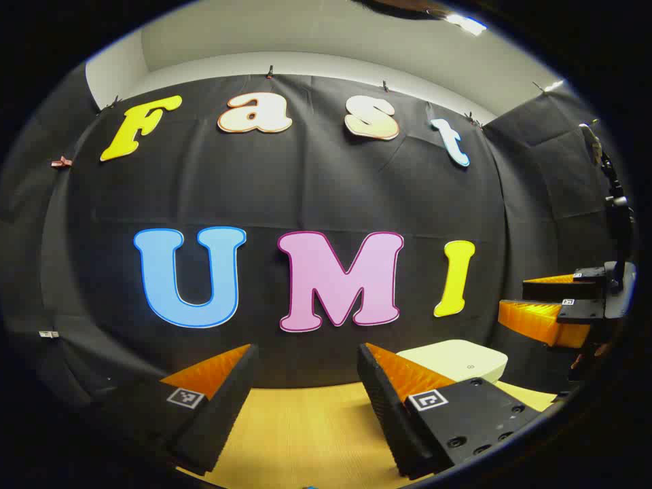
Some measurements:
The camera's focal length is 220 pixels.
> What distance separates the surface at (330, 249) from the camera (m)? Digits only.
0.592
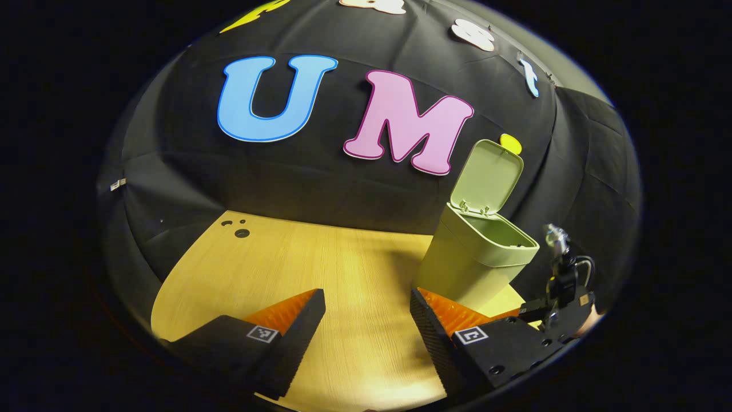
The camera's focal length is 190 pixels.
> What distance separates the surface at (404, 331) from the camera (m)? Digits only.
0.335
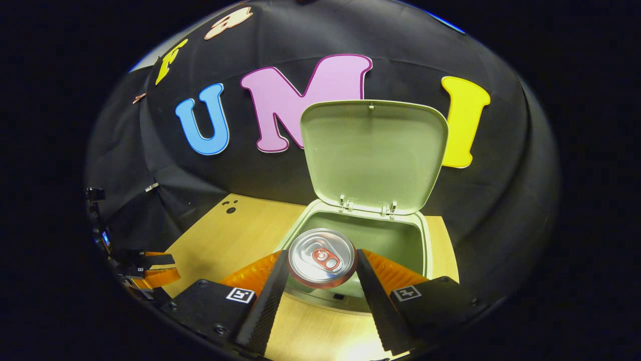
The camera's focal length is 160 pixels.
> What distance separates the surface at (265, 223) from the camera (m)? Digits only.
0.613
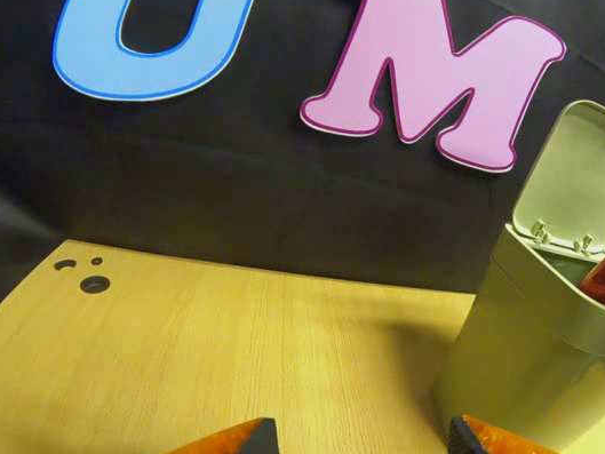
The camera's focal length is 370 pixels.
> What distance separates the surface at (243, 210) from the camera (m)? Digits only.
0.591
